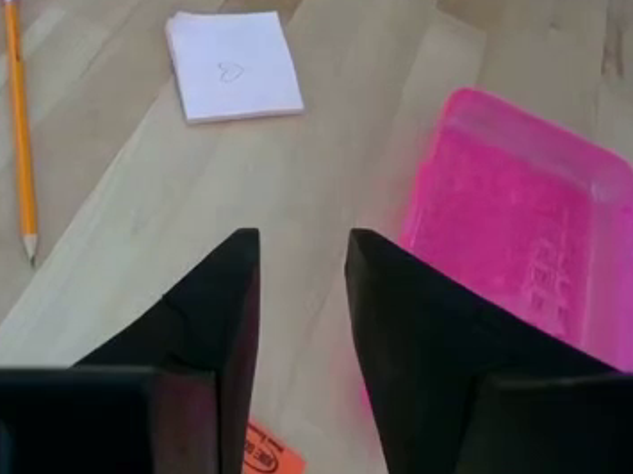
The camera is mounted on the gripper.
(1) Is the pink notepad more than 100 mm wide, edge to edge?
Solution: no
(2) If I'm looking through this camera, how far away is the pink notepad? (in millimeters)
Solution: 370 mm
